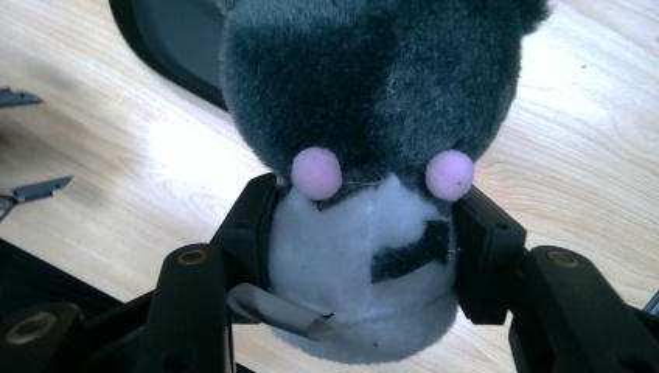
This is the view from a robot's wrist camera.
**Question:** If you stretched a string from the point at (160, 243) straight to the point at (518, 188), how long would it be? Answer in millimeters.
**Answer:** about 332 millimeters

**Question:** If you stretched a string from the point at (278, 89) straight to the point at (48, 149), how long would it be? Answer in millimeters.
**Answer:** about 371 millimeters

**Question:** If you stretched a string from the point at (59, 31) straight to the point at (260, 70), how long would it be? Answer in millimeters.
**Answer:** about 352 millimeters

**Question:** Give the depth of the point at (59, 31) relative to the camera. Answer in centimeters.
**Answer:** about 30.0 centimeters

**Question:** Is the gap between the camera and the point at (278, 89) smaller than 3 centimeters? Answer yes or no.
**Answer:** no

